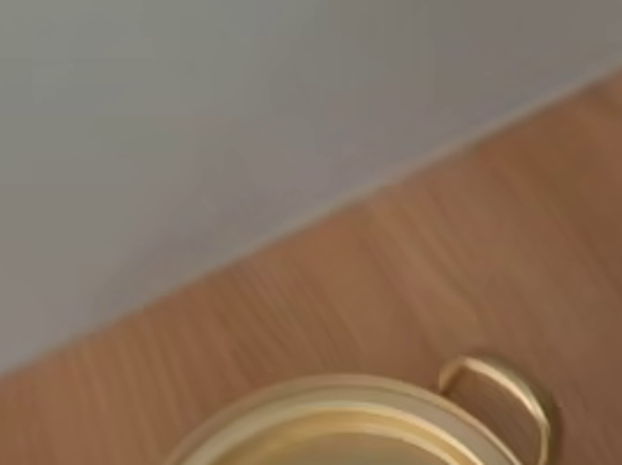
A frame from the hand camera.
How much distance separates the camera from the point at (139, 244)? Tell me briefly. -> From where the picture was taken, the point at (139, 244) is about 43.0 centimeters away.
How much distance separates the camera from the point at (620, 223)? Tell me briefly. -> From where the picture was taken, the point at (620, 223) is about 42.6 centimeters away.
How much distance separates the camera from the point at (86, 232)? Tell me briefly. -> From where the picture was taken, the point at (86, 232) is about 41.0 centimeters away.
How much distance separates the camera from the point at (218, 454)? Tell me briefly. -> From where the picture was taken, the point at (218, 454) is about 34.2 centimeters away.
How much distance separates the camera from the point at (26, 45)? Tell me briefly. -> From where the picture was taken, the point at (26, 45) is about 32.0 centimeters away.
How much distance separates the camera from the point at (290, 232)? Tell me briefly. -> From where the picture was taken, the point at (290, 232) is about 46.9 centimeters away.
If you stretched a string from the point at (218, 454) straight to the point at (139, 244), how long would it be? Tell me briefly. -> The point at (218, 454) and the point at (139, 244) are 12.7 centimeters apart.
